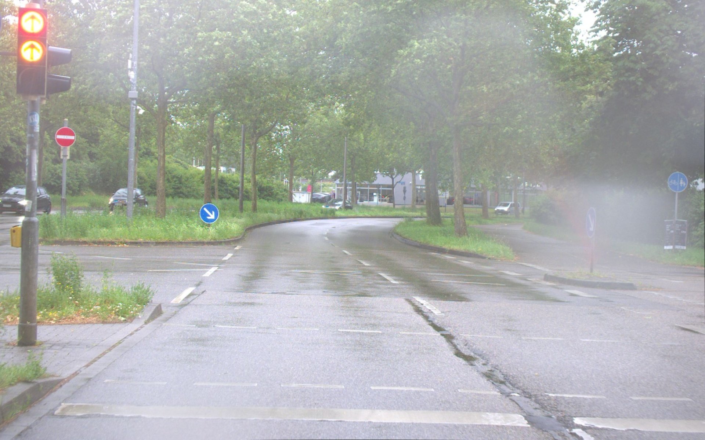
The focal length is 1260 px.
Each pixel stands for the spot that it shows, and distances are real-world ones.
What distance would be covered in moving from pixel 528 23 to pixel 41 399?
35.2 metres

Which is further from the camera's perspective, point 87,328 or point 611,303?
point 611,303

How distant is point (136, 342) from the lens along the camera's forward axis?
12.5m

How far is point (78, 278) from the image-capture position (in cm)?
1539

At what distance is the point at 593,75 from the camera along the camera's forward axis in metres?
45.4

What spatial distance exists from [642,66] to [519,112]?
485 centimetres

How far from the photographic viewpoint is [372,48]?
4681 centimetres

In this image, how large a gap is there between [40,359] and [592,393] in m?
4.47

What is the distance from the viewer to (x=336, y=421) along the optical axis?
28.4ft

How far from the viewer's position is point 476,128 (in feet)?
171

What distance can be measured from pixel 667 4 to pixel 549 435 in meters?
40.9

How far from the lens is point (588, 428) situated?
347 inches

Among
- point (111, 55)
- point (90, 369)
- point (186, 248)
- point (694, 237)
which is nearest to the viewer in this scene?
point (90, 369)

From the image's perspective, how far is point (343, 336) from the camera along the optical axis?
1362 cm

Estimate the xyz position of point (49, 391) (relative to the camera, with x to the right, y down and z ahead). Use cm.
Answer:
(-216, 125, 902)

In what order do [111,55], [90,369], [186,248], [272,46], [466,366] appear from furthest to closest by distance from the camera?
[272,46] > [111,55] > [186,248] > [466,366] > [90,369]

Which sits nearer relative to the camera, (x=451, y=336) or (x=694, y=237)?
(x=451, y=336)

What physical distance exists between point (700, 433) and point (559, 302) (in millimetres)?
11088

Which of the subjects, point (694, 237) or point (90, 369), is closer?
point (90, 369)

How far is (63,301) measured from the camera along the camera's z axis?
1491 cm

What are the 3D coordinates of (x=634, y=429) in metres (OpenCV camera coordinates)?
(2.00, 1.50, 8.85)

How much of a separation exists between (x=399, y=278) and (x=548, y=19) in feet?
79.2

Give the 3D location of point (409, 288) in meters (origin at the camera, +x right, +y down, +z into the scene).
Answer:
(1.00, 1.21, 21.10)
